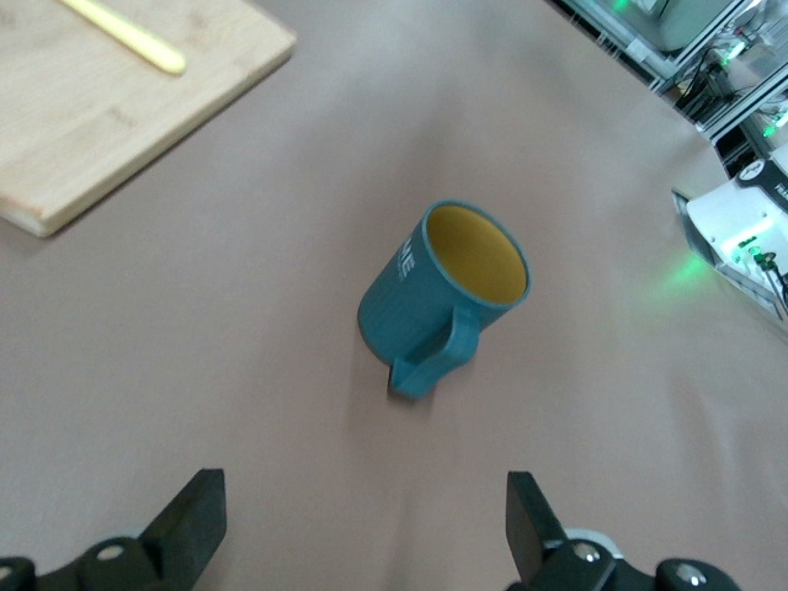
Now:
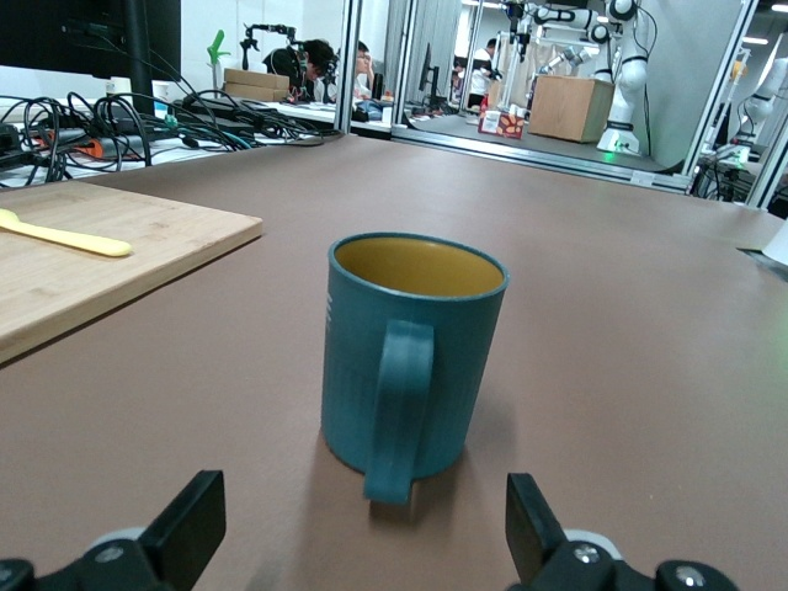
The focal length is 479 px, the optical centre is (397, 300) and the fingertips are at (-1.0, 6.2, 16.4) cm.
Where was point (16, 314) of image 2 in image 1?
[105, 149]
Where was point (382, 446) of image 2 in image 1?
[417, 364]
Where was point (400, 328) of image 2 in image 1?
[463, 316]
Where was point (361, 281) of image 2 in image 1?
[442, 270]
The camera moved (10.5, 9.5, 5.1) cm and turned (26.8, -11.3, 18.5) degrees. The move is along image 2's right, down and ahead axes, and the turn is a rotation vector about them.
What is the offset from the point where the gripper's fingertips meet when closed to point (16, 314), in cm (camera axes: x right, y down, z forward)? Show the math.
In image 1: (105, 149)
Lens distortion: small
Without the rotation = (105, 149) rotated by (-26.8, 11.3, -18.5) degrees = (226, 456)
Parallax in x = 226 - 16 = 210 px
Pixels from centre = 226 - 397 = -171 px
Depth = (focal length · move right - pixels from centre · move ahead) / parallax = (479 · 10.5 - (-171) · 5.1) / 210 = (5029.5 - (-872.1)) / 210 = 5901.6 / 210 = 28.1 cm
Right of the camera ≈ -22.6 cm
Down from the camera ≈ 0.8 cm
Offset = (right, down, depth) - fingertips = (-22.6, 0.8, 28.1) - (-1.0, 6.2, 16.4) = (-21.6, -5.4, 11.7) cm
Is that point where the fingertips would close? no
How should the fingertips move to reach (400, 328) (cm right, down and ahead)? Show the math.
In image 1: (463, 316)
Lens distortion: small
Without the rotation = (463, 316) rotated by (-26.8, 11.3, -18.5) degrees = (622, 521)
Parallax in x = 622 - 400 = 222 px
Pixels from centre = 622 - 397 = 225 px
Depth = (focal length · move right - pixels from centre · move ahead) / parallax = (479 · 10.5 - 225 · 5.1) / 222 = (5029.5 - 1147.5) / 222 = 3882 / 222 = 17.5 cm
Right of the camera = (x - centre x) · depth / focal length = (400 - 397) · 17.5 / 479 = 0.1 cm
Down from the camera = (y - centre y) · depth / focal length = (328 - 300) · 17.5 / 479 = 1.0 cm
Offset = (right, down, depth) - fingertips = (0.1, 1.0, 17.5) - (-1.0, 6.2, 16.4) = (1.1, -5.2, 1.1) cm
Is that point where the fingertips would close? no
